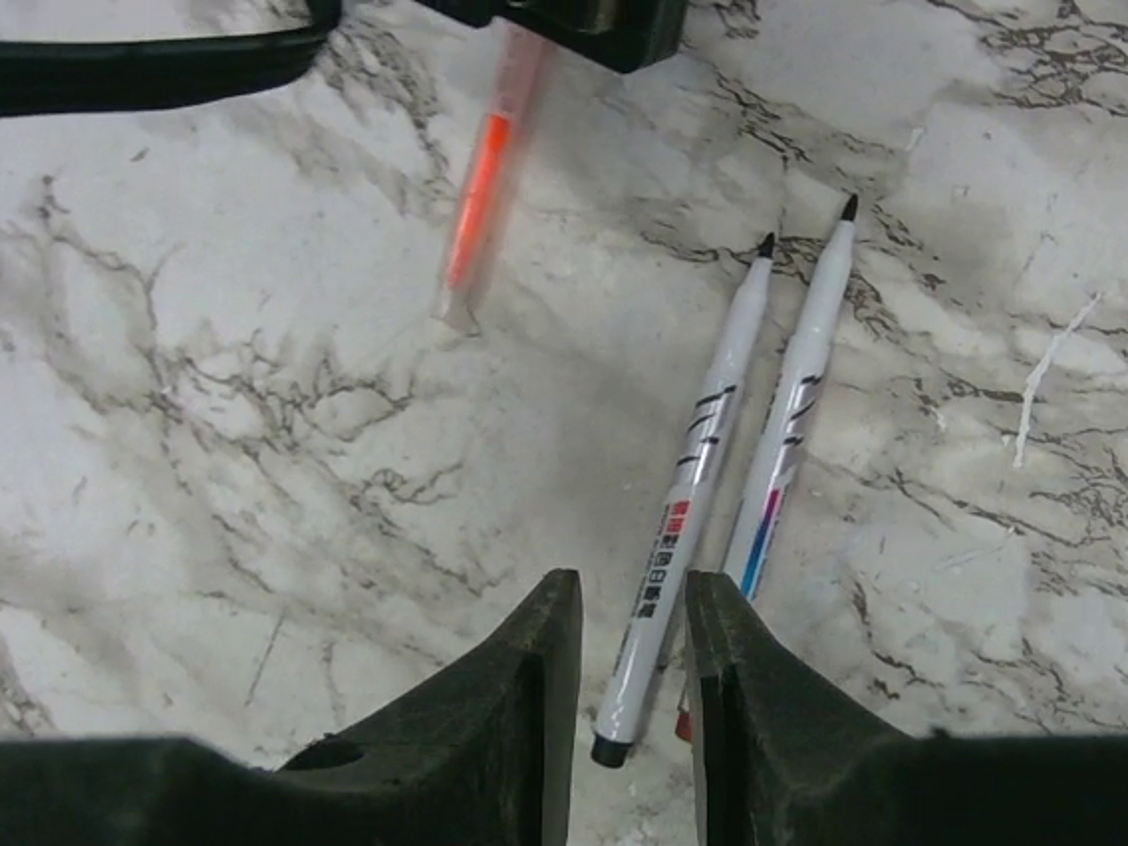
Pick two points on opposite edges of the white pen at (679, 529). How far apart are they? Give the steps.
Real span ≈ 13.5 cm
Opposite edges: (605, 766), (772, 235)
Span in the image = √((772 − 605)² + (766 − 235)²) = 557 px
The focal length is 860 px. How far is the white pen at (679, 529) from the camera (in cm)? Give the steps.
Distance = focal length × real span / span in the image = 860 × 13.5 / 557 = 20.8 cm
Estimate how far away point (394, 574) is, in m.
0.235
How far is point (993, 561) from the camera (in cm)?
19.8
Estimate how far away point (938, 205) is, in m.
0.203
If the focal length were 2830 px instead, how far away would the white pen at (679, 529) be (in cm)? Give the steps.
Distance = focal length × real span / span in the image = 2830 × 13.5 / 557 = 68.6 cm
